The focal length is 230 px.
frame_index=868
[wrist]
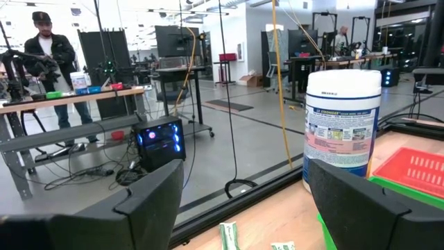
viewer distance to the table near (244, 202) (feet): 1.2
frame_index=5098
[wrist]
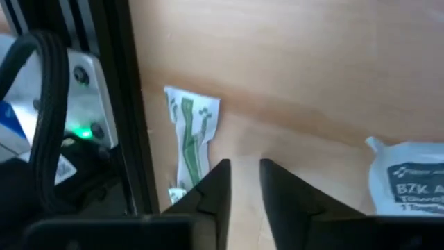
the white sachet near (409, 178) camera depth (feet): 0.3
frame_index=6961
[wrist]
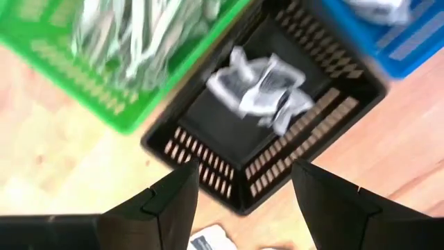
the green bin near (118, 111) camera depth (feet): 0.6
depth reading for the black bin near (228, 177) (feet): 0.7
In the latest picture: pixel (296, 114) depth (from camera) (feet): 0.7
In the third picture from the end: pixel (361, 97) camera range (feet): 1.0
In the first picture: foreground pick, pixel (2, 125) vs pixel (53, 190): pixel (2, 125)
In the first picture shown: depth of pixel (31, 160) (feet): 6.5
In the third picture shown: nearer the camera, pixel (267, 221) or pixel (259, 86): pixel (259, 86)
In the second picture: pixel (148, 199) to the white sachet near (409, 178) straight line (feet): 0.5
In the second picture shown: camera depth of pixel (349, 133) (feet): 0.3
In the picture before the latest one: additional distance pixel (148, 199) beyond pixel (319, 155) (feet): 0.2
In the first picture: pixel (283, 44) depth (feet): 12.2
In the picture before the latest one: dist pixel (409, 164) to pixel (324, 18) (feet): 0.2
